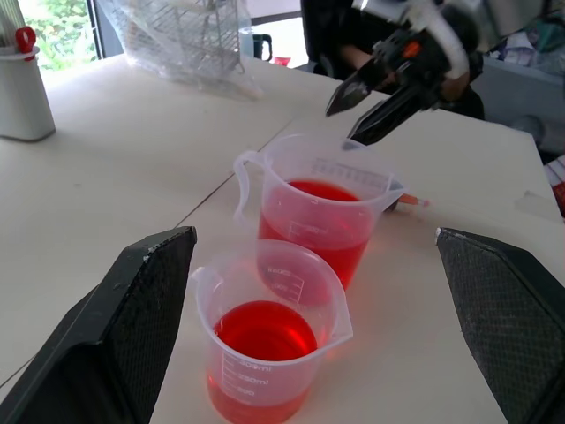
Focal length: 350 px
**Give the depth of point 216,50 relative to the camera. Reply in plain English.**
Its depth is about 51.6 cm.

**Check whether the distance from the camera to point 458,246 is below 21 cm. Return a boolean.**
True

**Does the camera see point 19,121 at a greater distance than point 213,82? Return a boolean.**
False

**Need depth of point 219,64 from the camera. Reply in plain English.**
About 52.8 cm.

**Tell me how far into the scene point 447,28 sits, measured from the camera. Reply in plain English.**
It's 27.2 cm away.

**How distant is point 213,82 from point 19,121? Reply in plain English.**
roughly 26.7 cm

